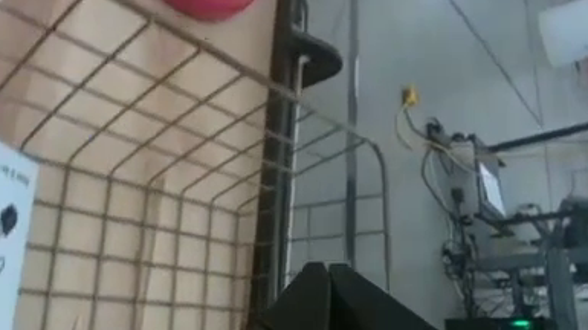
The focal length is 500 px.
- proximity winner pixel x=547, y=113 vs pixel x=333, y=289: Pixel x=333, y=289.
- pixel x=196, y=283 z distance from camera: 35.2 centimeters.
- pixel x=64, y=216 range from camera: 28.8 centimeters.
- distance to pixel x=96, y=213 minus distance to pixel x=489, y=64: -354.3 centimeters.
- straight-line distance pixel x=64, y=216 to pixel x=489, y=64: 398.7 centimeters.
